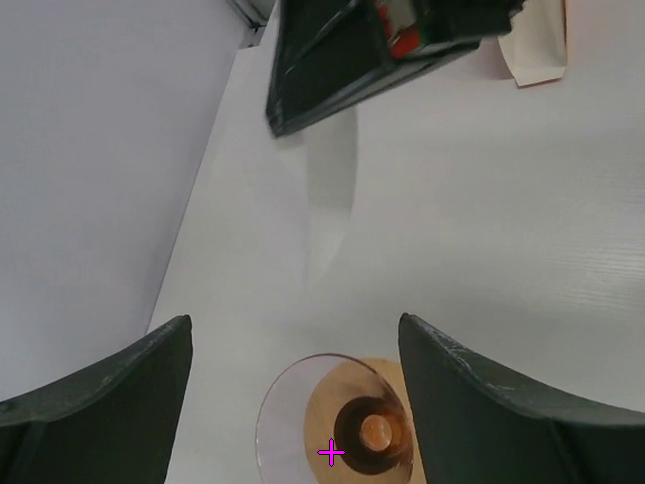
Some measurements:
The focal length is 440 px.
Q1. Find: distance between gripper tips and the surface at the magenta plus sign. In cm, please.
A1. My estimate: 24.8 cm.

